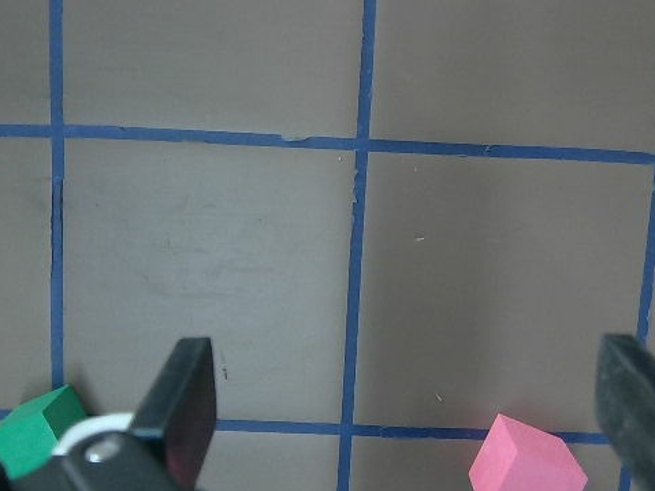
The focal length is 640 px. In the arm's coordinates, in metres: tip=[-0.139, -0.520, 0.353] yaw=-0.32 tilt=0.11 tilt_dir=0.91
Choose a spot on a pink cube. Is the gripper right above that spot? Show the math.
Pink cube: at (528, 478)
Going straight down, the gripper lands at: (366, 200)
Gap right in the image: about 0.114 m
Gap up in the image: about -0.202 m
Image right, in the arm's axes = (cos(yaw), sin(yaw)) = (cos(-0.32), sin(-0.32)) = (0.949, -0.315)
Image up, in the arm's axes = (-sin(yaw), cos(yaw)) = (0.315, 0.949)
Move = gap right * image right + gap up * image up = 0.114 * (0.949, -0.315) + (-0.202) * (0.315, 0.949) = (0.045, -0.228) m
New position = tip + move = (-0.139, -0.520) + (0.045, -0.228) = (-0.094, -0.748) m
Distance to move = sqrt(0.045^2 + (-0.228)^2) = 0.232 m
Lined up (within 0.02 m)? 0.232 >= 0.02, so no
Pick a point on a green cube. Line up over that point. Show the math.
Green cube: at (23, 439)
Going straight down, the gripper lands at: (366, 200)
Gap right in the image: about -0.258 m
Gap up in the image: about -0.167 m
Image right, in the arm's axes = (cos(yaw), sin(yaw)) = (cos(-0.32), sin(-0.32)) = (0.949, -0.315)
Image up, in the arm's axes = (-sin(yaw), cos(yaw)) = (0.315, 0.949)
Move = gap right * image right + gap up * image up = -0.258 * (0.949, -0.315) + (-0.167) * (0.315, 0.949) = (-0.297, -0.077) m
New position = tip + move = (-0.139, -0.520) + (-0.297, -0.077) = (-0.436, -0.597) m
Distance to move = sqrt((-0.297)^2 + (-0.077)^2) = 0.307 m
Lined up already (within 0.02 m)? 0.307 >= 0.02, so no
